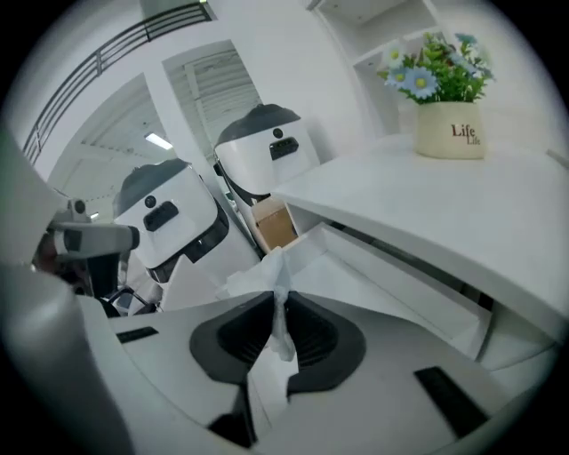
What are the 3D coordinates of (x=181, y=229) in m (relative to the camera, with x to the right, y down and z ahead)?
(-0.480, 0.022, 0.544)

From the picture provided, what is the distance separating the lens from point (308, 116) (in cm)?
77.8

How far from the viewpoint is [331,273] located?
0.286 m

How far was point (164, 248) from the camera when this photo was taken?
0.502 m

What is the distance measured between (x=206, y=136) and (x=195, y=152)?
347.5cm

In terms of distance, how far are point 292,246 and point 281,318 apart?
0.200 m

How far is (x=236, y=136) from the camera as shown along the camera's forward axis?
1.793 feet

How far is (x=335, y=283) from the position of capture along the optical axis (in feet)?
0.858

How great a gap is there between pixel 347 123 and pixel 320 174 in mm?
641

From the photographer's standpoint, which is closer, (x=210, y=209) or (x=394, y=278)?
(x=394, y=278)

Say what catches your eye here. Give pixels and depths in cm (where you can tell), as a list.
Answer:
- open white drawer [400, 288]: 15.9 cm
- crumpled white paper wad [265, 273]

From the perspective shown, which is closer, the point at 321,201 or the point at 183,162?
the point at 321,201

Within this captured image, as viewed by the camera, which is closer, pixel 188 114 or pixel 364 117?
pixel 364 117

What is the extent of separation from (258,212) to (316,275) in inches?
10.51

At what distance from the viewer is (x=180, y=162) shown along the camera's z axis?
543 millimetres

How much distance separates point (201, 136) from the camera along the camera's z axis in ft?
10.440

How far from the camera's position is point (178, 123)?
879 mm

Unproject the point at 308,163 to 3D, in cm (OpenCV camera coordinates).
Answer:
(13.7, -34.3, 70.5)
